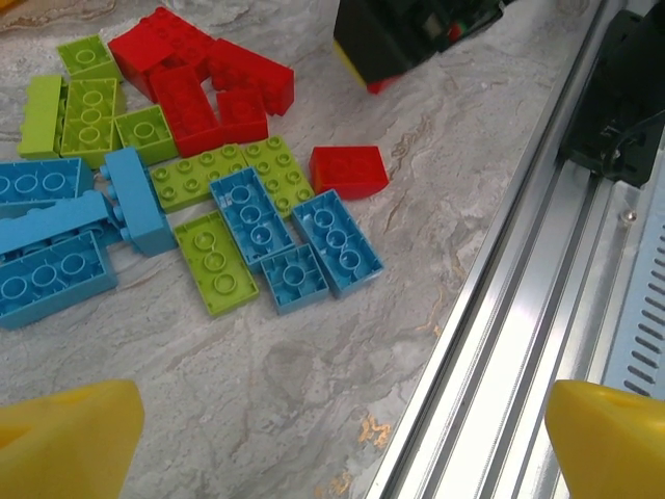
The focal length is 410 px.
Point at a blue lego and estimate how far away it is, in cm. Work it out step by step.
Location: (147, 229)
Endpoints: (114, 152), (154, 254)
Size in pixels = √((154 − 114)² + (254 − 152)²) = 110 px
Real size ≈ 6.9 cm
Distance = focal length × real size / size in pixels = 410 × 6.9 / 110 = 25.7 cm
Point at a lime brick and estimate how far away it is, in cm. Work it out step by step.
Location: (220, 272)
Endpoints: (192, 273), (239, 252)
Size in pixels = √((239 − 192)² + (273 − 252)²) = 51 px
Real size ≈ 3.1 cm
Distance = focal length × real size / size in pixels = 410 × 3.1 / 51 = 24.9 cm
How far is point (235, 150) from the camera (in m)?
0.286
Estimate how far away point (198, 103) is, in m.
0.290
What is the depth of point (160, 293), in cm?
25.5
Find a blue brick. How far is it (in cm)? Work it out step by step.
Location: (253, 218)
Endpoints: (229, 229), (274, 207)
Size in pixels = √((274 − 229)² + (229 − 207)²) = 50 px
Real size ≈ 3.2 cm
Distance = focal length × real size / size in pixels = 410 × 3.2 / 50 = 26.2 cm
